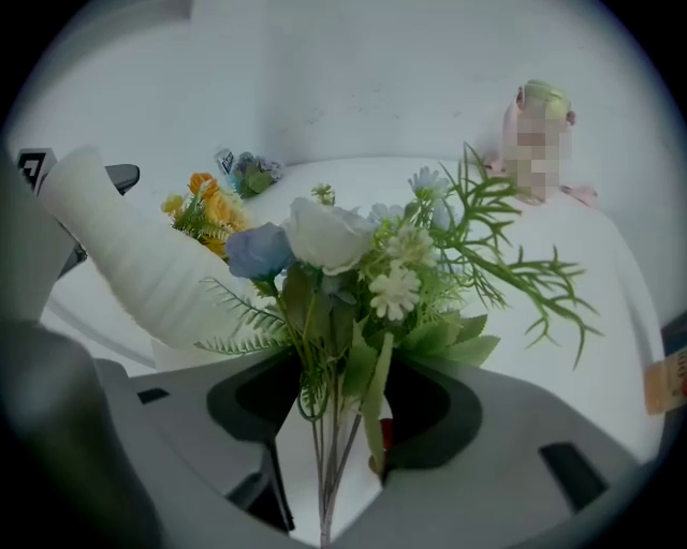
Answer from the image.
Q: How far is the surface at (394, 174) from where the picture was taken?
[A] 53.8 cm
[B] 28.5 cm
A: B
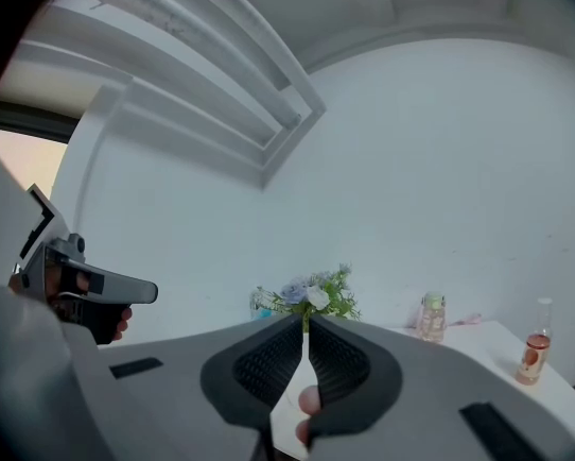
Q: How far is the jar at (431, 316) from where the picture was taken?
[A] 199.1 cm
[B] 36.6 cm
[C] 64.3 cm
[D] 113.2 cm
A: B
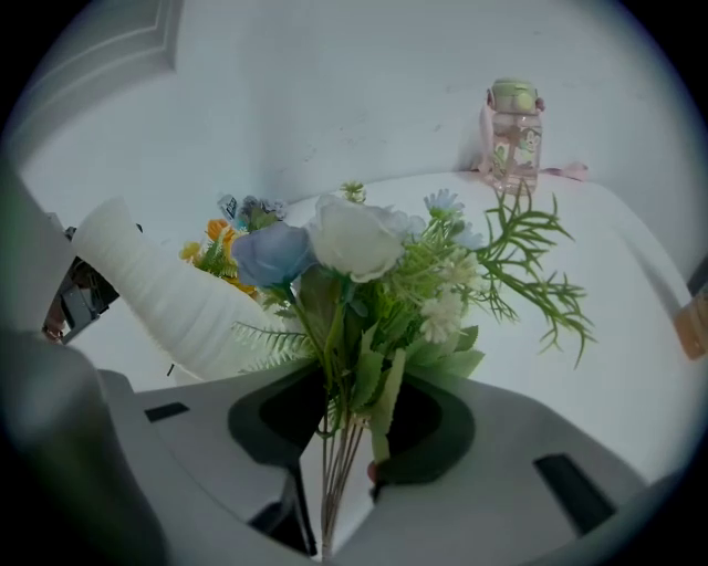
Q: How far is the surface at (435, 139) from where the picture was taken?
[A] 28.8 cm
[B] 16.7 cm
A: A
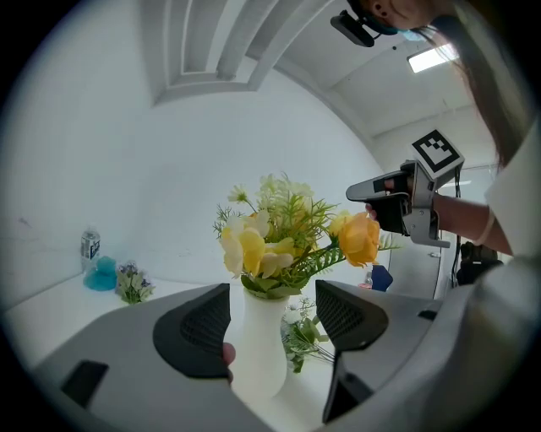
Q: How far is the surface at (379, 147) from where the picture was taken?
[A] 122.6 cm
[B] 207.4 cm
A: B
